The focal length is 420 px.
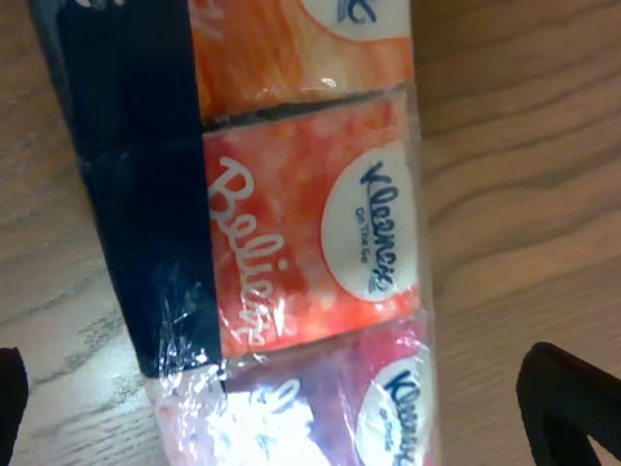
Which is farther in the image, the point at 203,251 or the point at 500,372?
the point at 500,372

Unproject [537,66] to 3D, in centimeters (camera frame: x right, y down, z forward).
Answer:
(7.6, -5.6, 14.7)

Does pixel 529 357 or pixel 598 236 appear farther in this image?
pixel 598 236

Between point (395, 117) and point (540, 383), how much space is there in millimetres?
63

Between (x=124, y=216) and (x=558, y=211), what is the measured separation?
6.12 inches

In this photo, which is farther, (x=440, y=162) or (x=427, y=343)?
(x=440, y=162)

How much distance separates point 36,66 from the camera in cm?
11.5

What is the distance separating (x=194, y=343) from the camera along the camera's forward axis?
0.09m

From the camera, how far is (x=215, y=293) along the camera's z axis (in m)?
0.09

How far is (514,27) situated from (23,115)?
0.514 ft

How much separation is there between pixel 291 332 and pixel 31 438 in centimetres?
5.2

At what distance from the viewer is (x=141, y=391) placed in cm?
15.0

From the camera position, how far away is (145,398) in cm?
15.1

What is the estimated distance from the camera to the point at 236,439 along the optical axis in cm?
9.8

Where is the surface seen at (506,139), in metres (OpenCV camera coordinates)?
(0.068, -0.033, 0.152)

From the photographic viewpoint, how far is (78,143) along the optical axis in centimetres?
7.5

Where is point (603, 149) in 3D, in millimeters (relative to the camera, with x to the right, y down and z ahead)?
(107, -31, 162)

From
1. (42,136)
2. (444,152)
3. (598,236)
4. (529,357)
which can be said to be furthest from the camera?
(598,236)

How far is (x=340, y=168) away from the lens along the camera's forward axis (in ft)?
0.28

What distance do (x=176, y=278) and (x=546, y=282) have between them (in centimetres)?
15.1

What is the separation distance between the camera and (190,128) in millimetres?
77

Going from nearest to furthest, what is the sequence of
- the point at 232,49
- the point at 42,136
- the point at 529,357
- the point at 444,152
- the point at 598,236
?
the point at 232,49 → the point at 529,357 → the point at 42,136 → the point at 444,152 → the point at 598,236

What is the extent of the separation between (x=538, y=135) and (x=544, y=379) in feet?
0.32
